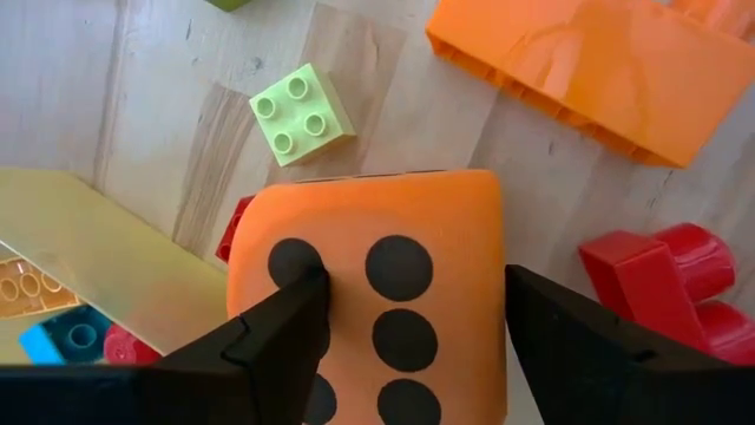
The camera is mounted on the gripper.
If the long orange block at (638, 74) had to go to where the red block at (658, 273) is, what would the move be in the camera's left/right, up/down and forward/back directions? 1.3 centimeters to the right, 5.3 centimeters down, 1.1 centimeters forward.
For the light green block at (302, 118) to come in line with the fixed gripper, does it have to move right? Yes.
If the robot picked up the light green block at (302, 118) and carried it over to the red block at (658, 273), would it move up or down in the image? Down.
